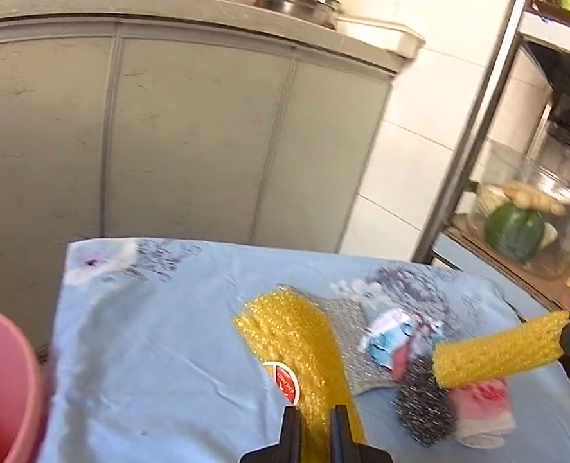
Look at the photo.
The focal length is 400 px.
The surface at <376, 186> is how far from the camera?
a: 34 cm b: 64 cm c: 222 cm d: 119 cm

d

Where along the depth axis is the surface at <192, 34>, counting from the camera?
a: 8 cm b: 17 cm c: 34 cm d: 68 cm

d

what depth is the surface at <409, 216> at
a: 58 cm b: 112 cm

b

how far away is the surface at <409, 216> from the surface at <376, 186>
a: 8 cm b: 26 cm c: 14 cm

c

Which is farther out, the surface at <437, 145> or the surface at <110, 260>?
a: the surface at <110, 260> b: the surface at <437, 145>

b

